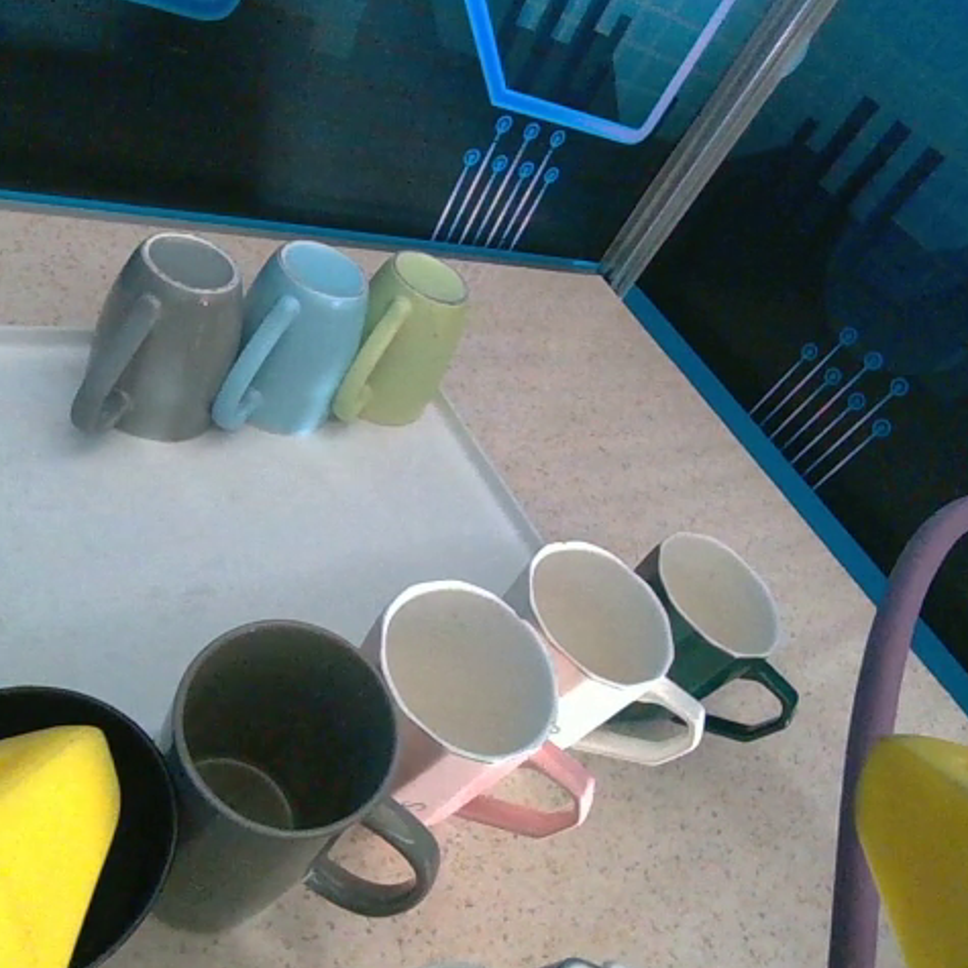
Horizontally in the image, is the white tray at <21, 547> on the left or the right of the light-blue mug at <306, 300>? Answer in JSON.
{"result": "left"}
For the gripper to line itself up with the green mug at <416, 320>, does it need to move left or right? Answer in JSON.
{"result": "left"}
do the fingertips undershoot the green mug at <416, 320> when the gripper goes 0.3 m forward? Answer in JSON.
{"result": true}
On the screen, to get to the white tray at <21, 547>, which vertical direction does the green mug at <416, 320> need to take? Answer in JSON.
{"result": "down"}
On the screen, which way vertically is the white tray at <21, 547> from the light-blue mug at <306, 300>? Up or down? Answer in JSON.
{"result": "down"}
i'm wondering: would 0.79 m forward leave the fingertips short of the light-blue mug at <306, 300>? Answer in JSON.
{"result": false}
